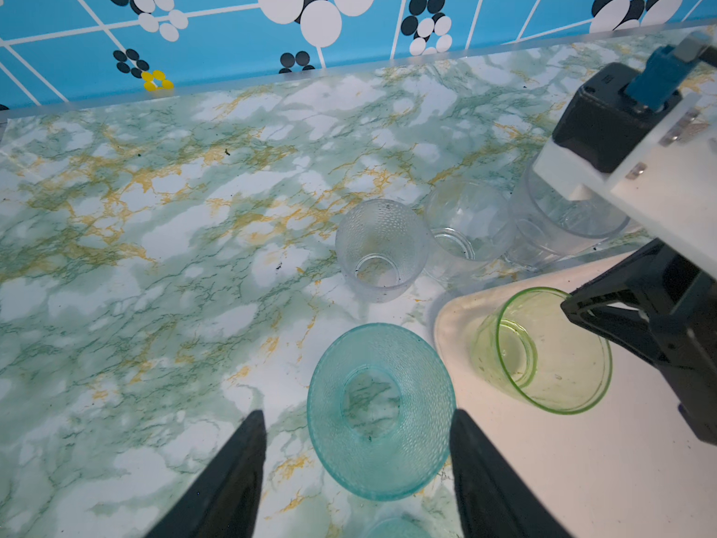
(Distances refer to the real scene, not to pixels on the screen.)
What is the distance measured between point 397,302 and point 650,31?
59.2cm

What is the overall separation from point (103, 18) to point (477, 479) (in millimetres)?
529

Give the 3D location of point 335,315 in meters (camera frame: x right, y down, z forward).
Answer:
(-0.021, 0.041, 0.304)

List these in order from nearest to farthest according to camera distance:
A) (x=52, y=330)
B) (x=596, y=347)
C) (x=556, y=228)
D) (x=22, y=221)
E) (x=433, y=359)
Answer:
(x=433, y=359), (x=596, y=347), (x=556, y=228), (x=52, y=330), (x=22, y=221)

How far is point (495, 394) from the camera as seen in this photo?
27.9cm

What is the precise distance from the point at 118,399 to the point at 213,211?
0.182 m

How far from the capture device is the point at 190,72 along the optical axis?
0.414 metres

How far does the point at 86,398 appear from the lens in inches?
10.83

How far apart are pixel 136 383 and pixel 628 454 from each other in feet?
1.362

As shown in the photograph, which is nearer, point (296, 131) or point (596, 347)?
point (596, 347)

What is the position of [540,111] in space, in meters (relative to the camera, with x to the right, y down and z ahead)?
(0.237, -0.192, 0.397)

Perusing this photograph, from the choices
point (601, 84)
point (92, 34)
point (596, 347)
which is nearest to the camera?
point (601, 84)

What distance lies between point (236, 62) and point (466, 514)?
1.663 feet

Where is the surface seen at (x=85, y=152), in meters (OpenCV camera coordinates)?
(-0.326, -0.131, 0.362)

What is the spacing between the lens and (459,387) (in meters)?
0.280

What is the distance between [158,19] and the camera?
35.6cm

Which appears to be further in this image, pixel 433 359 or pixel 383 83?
pixel 383 83

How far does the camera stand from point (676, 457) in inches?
10.44

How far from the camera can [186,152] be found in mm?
365

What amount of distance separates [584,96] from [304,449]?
0.284 meters

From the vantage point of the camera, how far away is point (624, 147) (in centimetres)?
12.6

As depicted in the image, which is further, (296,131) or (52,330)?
(296,131)

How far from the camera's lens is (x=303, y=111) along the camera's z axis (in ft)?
1.283
